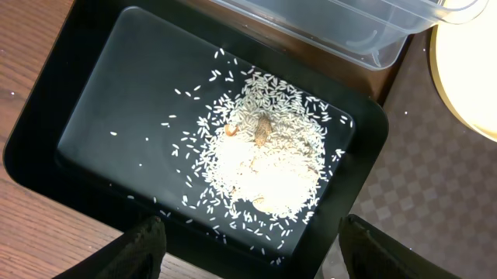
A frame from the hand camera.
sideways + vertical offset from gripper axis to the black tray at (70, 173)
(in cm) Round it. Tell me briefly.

Move the gripper 17cm left and 6cm down.

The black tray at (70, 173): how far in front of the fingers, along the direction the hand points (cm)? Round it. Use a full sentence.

Counting only the direction the gripper points, the black tray at (70, 173) is ahead of the jaw tips by 13cm.

